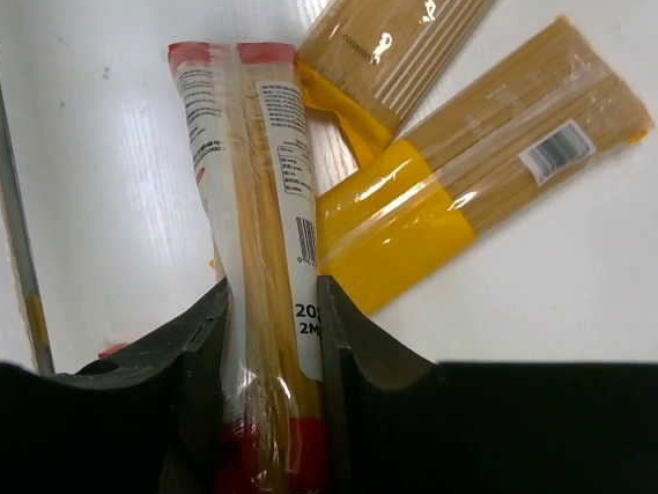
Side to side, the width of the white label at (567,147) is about 22 mm.
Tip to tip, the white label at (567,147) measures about 38 mm.
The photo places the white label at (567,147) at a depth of 266 mm.
